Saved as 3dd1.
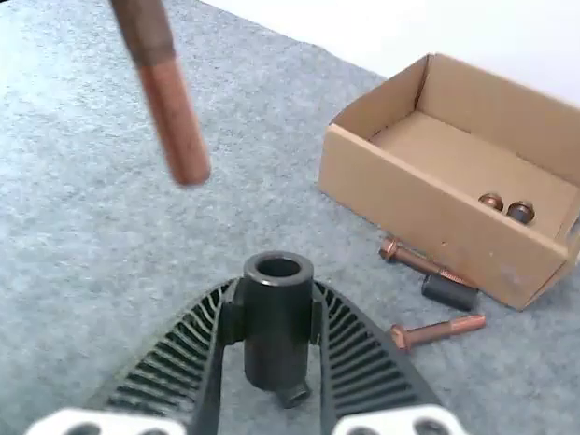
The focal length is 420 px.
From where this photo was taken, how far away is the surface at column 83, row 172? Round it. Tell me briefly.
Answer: The depth is 37cm.
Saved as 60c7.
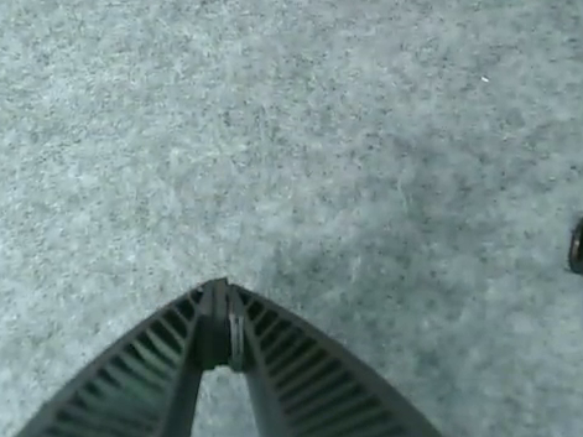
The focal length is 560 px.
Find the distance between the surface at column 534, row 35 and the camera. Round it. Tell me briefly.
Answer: It's 22cm away.
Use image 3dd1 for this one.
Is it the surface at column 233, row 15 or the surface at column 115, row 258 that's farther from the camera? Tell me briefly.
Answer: The surface at column 233, row 15, by depth.
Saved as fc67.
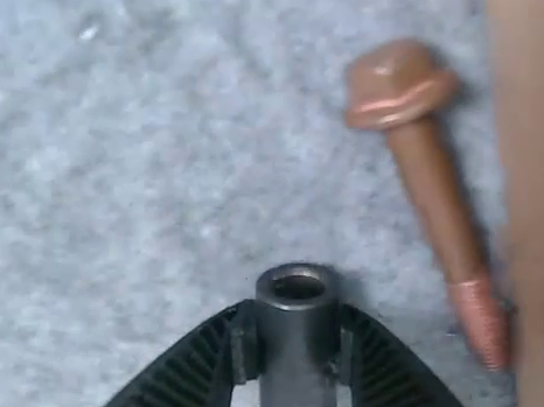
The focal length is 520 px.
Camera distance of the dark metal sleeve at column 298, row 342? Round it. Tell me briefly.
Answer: Its depth is about 11cm.
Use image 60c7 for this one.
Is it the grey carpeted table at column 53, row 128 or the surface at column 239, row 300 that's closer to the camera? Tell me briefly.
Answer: Closer: the surface at column 239, row 300
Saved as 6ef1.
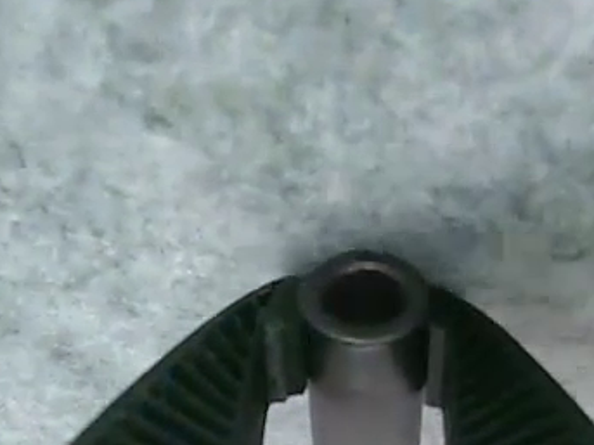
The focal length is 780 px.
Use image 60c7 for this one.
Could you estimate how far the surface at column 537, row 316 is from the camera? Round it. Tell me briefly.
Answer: 17cm, roughly.
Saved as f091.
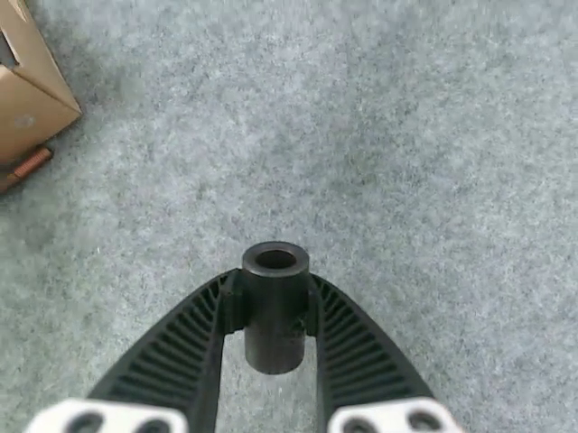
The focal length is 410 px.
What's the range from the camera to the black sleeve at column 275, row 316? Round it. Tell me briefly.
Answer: Maybe 12cm.
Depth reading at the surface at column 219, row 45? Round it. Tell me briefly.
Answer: I'd say 30cm.
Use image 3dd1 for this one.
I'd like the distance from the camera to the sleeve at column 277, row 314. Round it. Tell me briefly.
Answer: It's roughly 12cm from the lens.
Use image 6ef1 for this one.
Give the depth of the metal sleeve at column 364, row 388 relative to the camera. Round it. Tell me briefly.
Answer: 11cm, roughly.
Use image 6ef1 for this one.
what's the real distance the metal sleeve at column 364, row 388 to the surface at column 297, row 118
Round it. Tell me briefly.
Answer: 4cm
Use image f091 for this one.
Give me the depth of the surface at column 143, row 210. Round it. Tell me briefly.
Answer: Approximately 28cm.
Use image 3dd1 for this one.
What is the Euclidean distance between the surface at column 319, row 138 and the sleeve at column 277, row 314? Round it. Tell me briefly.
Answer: Somewhere around 33cm.
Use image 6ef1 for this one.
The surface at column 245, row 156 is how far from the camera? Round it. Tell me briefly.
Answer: Maybe 10cm.
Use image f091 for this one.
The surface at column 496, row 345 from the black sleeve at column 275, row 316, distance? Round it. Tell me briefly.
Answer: Approximately 18cm.
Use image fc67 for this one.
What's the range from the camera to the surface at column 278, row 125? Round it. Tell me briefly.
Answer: Looks like 10cm.
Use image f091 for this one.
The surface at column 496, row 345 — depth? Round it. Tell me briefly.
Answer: Roughly 24cm.
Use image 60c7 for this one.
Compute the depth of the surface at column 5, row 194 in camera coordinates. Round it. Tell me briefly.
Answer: That's 20cm.
